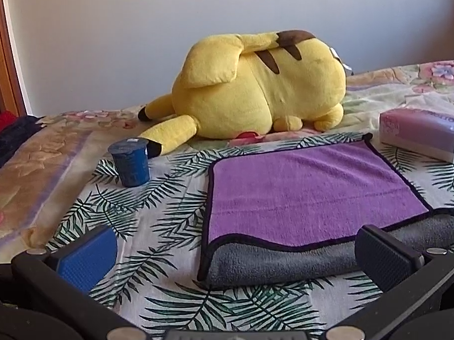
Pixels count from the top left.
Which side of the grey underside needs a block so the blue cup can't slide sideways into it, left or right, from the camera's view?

Left.

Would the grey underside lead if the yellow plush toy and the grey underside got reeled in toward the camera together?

Yes.

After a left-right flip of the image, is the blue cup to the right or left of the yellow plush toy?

Right.

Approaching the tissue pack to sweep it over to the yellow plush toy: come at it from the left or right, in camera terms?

Right.

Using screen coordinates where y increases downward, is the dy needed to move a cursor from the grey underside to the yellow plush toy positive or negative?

Negative.

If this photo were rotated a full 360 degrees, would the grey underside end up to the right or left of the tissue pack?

Left.

